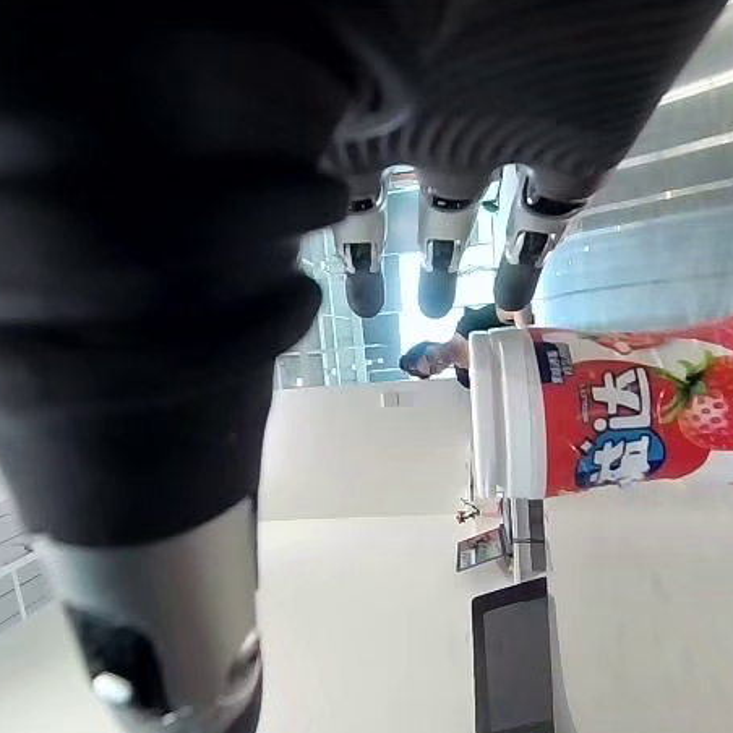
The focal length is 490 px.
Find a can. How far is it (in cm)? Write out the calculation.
Location: (578, 412)
Endpoints: (634, 332), (642, 478)
Apparent span = √((642 − 634)² + (478 − 332)²) = 146 px
True span ≈ 5.3 cm
Depth = focal length × true span / apparent span = 490 × 5.3 / 146 = 17.8 cm
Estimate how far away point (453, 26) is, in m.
0.056
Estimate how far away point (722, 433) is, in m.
0.165
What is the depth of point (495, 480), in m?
0.174
